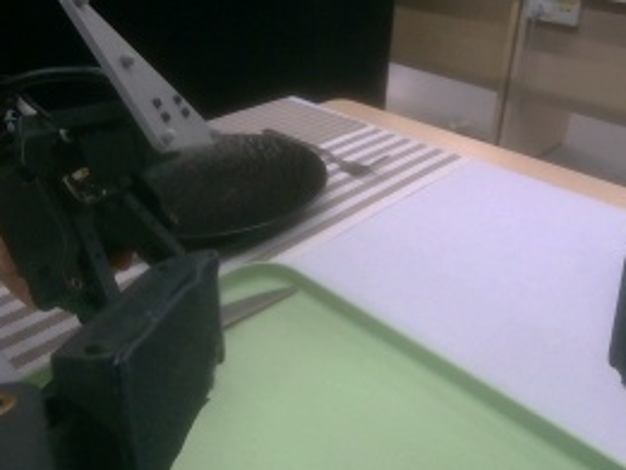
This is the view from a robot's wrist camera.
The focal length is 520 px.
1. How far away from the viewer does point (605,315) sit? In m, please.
0.348 m
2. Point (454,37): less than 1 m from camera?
No
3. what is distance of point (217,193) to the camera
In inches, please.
19.9 in
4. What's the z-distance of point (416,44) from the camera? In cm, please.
142.8 cm
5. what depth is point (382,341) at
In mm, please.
329 mm
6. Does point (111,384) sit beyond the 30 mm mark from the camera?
Yes
